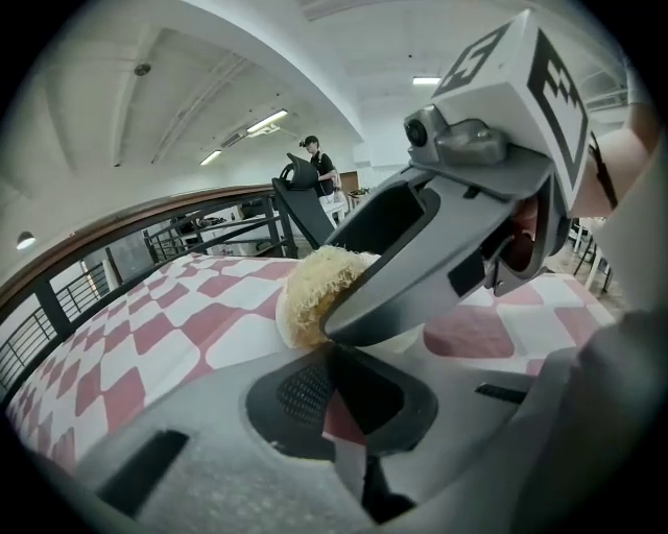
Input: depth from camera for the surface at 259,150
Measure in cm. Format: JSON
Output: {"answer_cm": 418.0}
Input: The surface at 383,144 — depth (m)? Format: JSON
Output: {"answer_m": 3.394}
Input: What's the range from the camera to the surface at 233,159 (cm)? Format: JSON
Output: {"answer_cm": 446.0}
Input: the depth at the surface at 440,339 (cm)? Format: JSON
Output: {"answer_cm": 11.0}
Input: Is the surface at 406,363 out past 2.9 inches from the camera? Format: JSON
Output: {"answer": true}
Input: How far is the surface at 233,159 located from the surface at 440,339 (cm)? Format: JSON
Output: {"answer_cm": 688.2}
